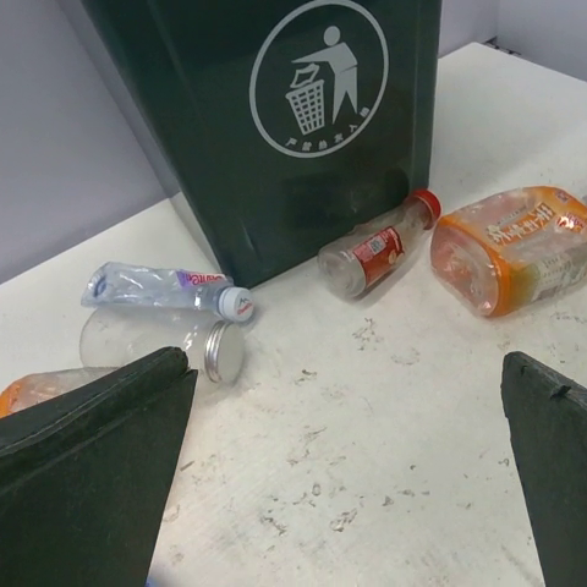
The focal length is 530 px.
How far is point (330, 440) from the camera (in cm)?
43.4
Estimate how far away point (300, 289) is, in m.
0.55
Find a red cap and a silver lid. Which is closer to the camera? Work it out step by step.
Red cap: at (423, 195), depth ≈ 56.3 cm
Silver lid: at (225, 341), depth ≈ 44.8 cm
Comparison: 44.8 < 56.3
Closer to the camera: silver lid
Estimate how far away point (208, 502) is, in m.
0.41
